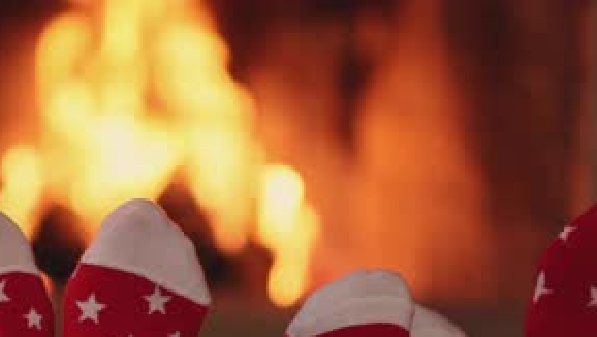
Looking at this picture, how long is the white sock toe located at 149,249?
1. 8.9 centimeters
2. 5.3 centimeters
1
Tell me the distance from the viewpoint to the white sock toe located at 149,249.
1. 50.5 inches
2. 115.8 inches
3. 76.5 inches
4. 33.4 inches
1
